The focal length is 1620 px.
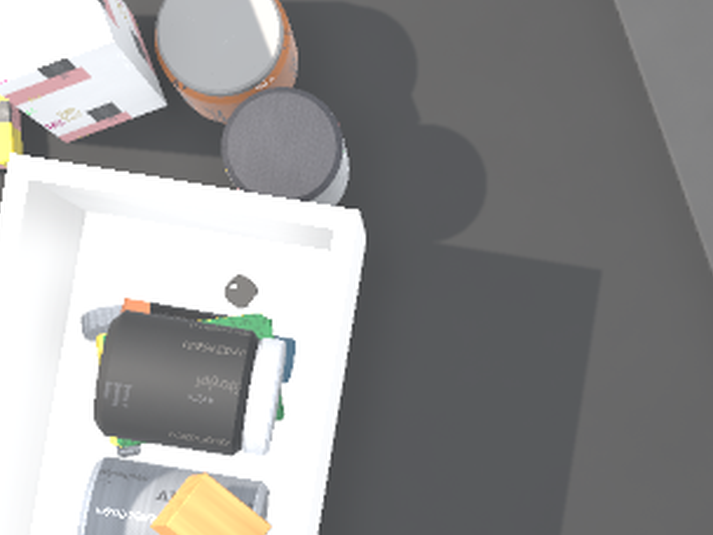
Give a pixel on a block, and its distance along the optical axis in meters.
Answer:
[212,526], 0.957 meters

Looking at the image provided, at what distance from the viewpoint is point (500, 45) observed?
1105 mm

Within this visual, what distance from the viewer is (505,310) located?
109.1cm

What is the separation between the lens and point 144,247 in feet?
3.60

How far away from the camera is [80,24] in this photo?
0.91 meters
